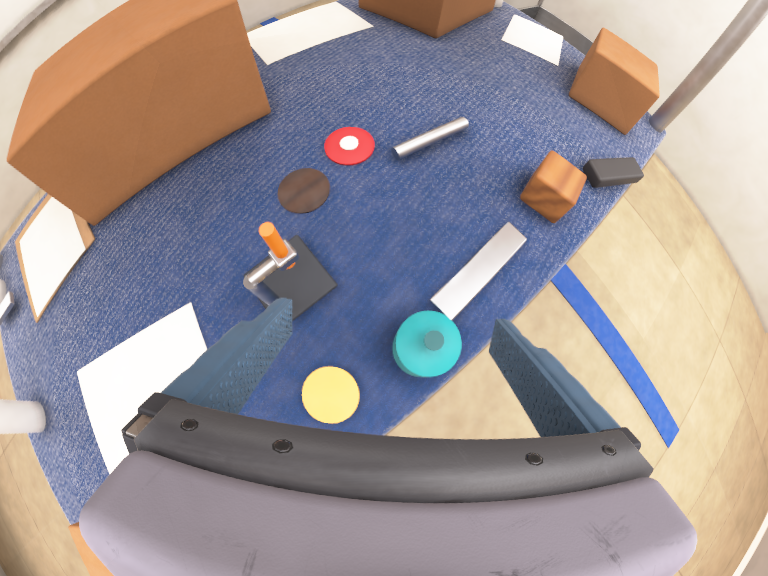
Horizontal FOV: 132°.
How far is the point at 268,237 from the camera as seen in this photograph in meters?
0.31

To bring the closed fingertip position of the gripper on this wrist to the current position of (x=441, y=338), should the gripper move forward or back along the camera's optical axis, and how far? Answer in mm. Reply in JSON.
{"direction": "forward", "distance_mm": 207}

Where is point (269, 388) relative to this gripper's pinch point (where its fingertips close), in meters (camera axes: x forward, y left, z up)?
(0.287, 0.189, -0.136)

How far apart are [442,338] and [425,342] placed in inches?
0.89

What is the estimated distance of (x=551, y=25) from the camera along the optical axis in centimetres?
126.4

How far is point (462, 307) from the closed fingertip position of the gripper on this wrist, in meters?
0.35

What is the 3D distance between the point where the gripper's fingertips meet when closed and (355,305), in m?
0.33

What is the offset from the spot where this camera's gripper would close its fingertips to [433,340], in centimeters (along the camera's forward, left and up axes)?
(20.6, -5.7, -4.2)

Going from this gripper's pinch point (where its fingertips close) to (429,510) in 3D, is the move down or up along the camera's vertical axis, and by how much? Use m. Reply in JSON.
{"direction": "down", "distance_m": 0.017}

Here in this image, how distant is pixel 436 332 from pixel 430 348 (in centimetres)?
2.2

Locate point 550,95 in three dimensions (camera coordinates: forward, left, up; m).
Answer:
(0.705, -0.443, 0.513)

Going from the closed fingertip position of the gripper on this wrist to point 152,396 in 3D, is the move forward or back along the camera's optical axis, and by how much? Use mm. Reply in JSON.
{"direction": "back", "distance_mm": 123}

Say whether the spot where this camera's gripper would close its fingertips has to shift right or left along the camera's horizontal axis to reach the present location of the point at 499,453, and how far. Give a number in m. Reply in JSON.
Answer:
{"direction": "right", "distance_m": 0.021}

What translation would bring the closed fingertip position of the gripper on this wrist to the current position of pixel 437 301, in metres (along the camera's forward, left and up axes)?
(0.328, -0.081, 0.003)

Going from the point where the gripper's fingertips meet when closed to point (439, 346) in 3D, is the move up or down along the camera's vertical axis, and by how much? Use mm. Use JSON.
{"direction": "down", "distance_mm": 49}

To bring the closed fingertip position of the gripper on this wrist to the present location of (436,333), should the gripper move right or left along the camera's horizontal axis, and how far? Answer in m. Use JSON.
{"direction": "right", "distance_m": 0.061}

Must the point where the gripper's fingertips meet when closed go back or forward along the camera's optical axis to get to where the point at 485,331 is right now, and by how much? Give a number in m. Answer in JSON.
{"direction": "forward", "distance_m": 0.325}

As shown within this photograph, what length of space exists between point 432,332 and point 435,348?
21 mm

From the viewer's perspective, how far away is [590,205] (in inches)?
24.14

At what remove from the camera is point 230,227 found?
565mm
